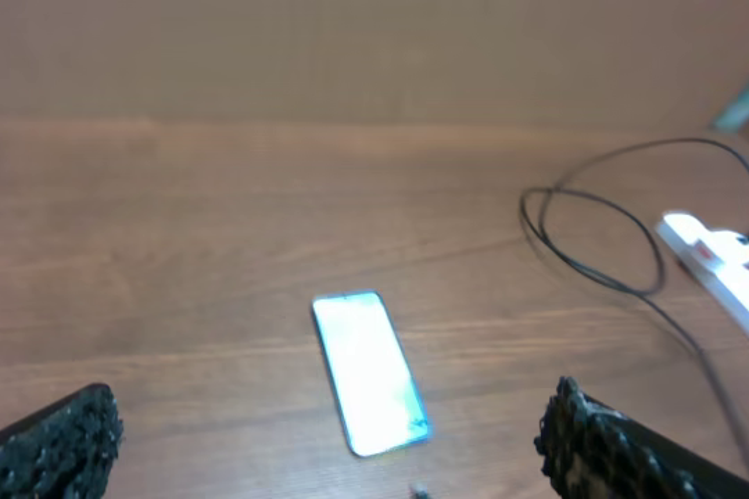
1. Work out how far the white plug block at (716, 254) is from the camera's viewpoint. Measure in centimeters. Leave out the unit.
56.5
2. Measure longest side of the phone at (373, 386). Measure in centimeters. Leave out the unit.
15.9
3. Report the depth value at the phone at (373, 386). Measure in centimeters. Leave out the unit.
42.3
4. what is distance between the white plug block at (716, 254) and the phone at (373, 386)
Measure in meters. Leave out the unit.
0.483
